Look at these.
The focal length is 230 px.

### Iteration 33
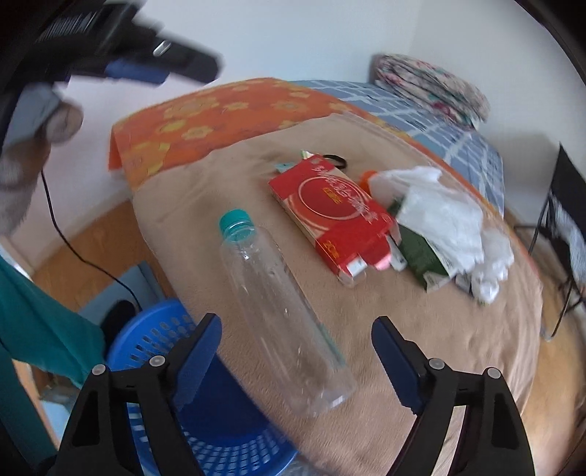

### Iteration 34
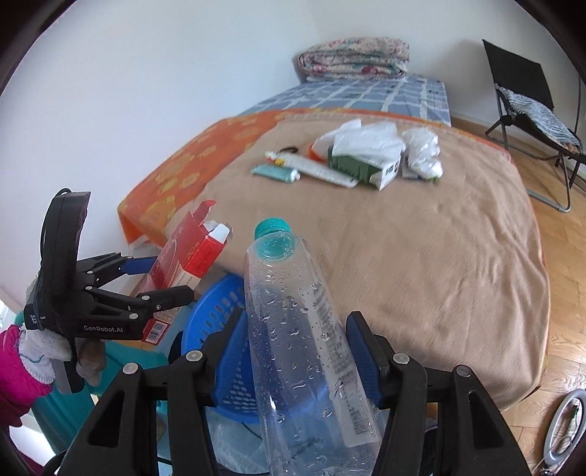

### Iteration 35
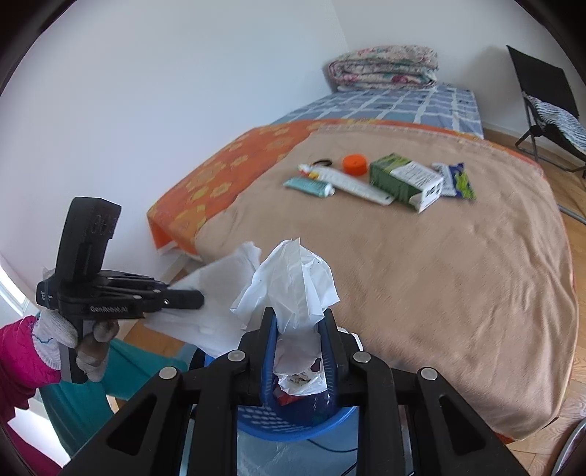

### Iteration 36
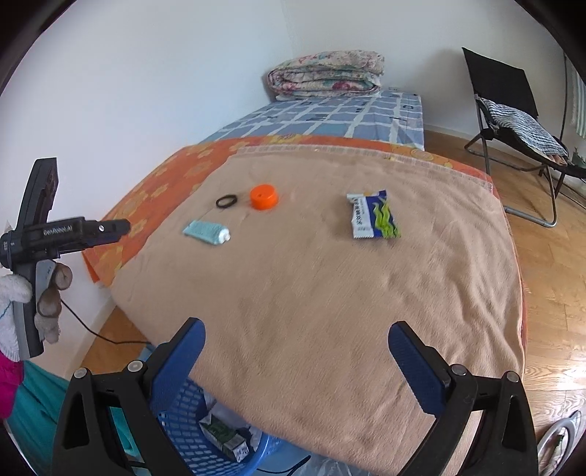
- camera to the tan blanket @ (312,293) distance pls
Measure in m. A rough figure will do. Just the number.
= 0.26
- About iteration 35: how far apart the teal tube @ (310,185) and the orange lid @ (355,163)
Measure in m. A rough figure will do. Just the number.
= 0.09
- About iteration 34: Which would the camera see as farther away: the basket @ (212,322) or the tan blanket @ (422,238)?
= basket
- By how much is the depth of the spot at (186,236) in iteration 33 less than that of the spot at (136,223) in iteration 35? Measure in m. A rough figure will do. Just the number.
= 0.49
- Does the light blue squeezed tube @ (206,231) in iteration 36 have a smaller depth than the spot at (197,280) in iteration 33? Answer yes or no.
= No
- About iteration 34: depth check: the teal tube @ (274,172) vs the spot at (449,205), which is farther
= teal tube @ (274,172)
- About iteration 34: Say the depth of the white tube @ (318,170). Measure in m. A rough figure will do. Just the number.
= 0.36
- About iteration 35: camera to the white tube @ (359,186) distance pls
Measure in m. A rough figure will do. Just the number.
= 0.34
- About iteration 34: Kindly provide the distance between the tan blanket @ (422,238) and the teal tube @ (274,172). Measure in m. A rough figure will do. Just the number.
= 0.28
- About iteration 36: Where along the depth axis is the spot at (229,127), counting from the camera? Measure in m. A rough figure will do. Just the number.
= 0.99
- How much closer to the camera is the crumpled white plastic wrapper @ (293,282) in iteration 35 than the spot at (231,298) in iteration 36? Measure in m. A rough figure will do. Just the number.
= 0.16
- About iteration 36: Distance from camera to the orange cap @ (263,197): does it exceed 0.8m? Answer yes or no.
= No
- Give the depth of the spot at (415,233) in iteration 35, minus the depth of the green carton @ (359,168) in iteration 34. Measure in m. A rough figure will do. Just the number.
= -0.05
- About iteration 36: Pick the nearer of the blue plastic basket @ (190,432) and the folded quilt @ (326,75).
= blue plastic basket
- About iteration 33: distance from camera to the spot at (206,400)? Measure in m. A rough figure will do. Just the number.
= 0.37
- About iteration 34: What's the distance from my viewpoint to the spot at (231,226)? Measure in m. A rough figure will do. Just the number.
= 0.35
